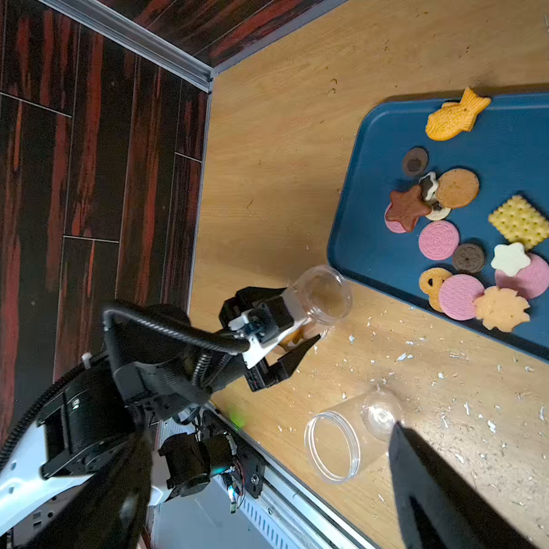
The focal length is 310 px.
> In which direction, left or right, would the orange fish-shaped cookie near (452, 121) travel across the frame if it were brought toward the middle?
left
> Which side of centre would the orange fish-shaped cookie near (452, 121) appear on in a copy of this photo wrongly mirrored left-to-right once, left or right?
left
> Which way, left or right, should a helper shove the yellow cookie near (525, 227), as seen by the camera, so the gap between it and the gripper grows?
right
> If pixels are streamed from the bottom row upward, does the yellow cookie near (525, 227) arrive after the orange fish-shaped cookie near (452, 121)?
no
